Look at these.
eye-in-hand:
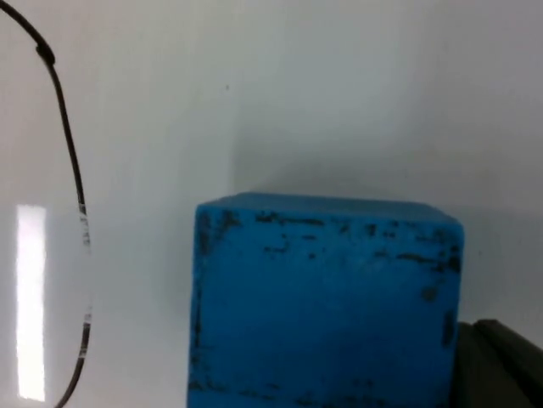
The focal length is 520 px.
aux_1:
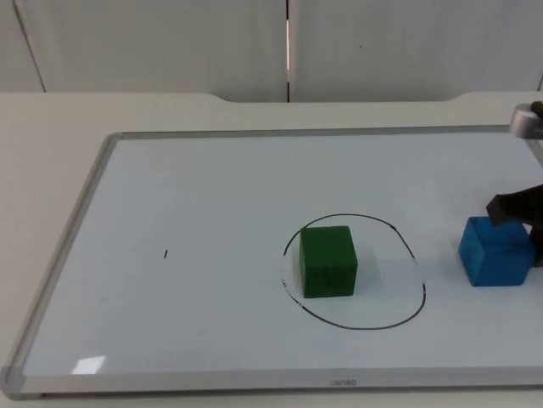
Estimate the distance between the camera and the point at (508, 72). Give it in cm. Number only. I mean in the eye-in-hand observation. 13.6
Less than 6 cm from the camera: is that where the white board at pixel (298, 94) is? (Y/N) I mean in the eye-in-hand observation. N.
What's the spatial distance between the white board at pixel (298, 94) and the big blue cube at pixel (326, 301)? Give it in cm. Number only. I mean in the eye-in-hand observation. 7.1
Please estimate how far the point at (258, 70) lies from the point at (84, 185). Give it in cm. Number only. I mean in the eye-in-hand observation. 6.3
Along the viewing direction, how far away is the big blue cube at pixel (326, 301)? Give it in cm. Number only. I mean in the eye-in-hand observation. 9.6
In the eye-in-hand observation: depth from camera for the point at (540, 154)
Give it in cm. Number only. 13.6
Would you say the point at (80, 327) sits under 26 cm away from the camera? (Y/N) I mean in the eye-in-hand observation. Y.
